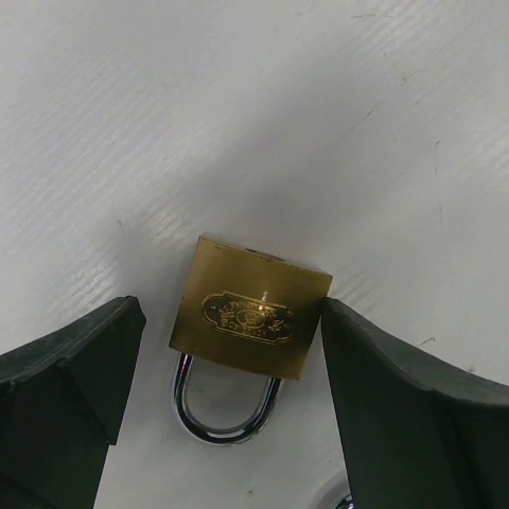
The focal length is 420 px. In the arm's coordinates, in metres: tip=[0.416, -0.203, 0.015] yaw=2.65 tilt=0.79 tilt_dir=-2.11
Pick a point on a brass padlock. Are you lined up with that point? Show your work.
Brass padlock: at (248, 317)
Where the gripper would land if lowered straight down: (229, 303)
Gap right in the picture ≈ 0.006 m
Gap up in the picture ≈ -0.003 m
Picture right, in the arm's axes = (cos(yaw), sin(yaw)) = (cos(2.65), sin(2.65)) = (-0.882, 0.472)
Picture up, in the arm's axes = (-sin(yaw), cos(yaw)) = (-0.472, -0.882)
Move = gap right · picture right + gap up · picture up = 0.006 · (-0.882, 0.472) + (-0.003) · (-0.472, -0.882) = (-0.004, 0.005) m
New position = tip + move = (0.416, -0.203) + (-0.004, 0.005) = (0.412, -0.198) m
Distance to move = √((-0.004)² + 0.005²) = 0.006 m
Lined up (within 0.02 m)? 0.006 < 0.02, so yes
